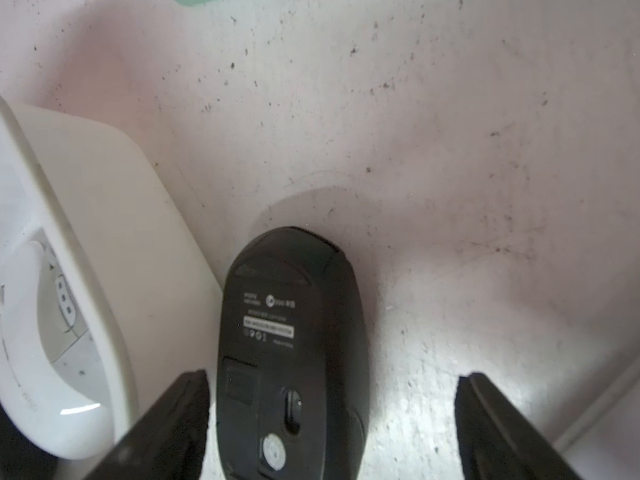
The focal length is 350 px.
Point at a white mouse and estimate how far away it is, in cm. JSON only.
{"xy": [45, 367], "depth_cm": 16.3}
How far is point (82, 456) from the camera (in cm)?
17.7
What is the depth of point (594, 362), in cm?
11.2
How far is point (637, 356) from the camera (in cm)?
10.8
